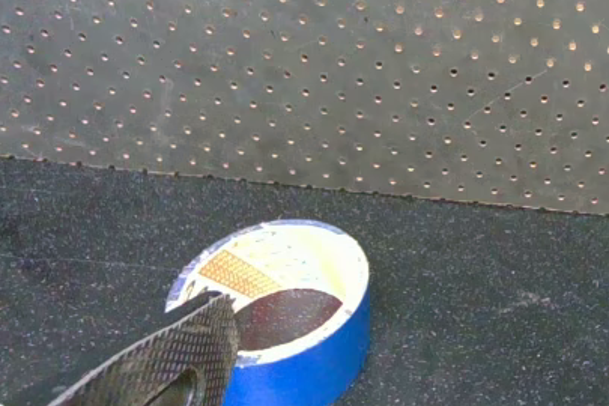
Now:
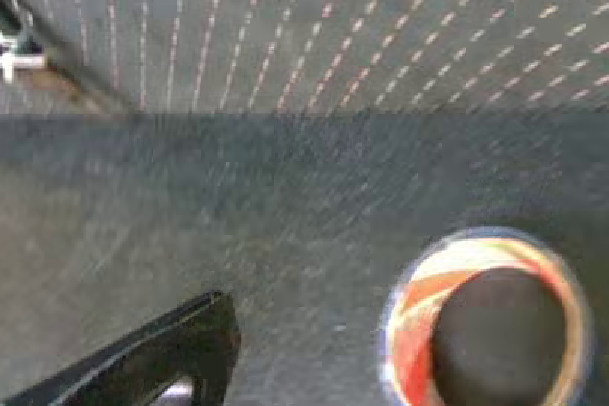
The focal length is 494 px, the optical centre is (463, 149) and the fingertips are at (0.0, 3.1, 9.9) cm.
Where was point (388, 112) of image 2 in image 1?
[230, 179]
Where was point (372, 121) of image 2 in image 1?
[212, 184]
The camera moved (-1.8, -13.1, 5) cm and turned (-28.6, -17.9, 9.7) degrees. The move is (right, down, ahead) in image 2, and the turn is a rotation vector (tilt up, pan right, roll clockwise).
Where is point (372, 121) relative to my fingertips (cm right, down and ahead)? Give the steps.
In image 1: (212, 184)
Lens distortion: small
Without the rotation = (212, 184) rotated by (28.6, 17.9, -9.7) degrees = (363, -38)
Shift in y = -38 - 121 = -159 px
Pixels from centre = -38 - 149 = -187 px
Depth = (focal length * move down - pixels from centre * move ahead) / shift = (494 * (-13.1) - (-187) * 5) / (-159) = (-6471.4 - (-935)) / (-159) = -5536.4 / (-159) = 34.8 cm
Right of the camera = (x - centre x) * depth / focal length = (372 - 463) * 34.8 / 494 = -6.4 cm
Down from the camera = (y - centre y) * depth / focal length = (121 - 149) * 34.8 / 494 = -2.0 cm
From the fingertips = (right, down, depth) - fingertips = (-6.4, -2.0, 34.8) - (0.0, 3.1, 9.9) = (-6.4, -5.1, 24.9) cm
Would closing now pinch that exact spot? no
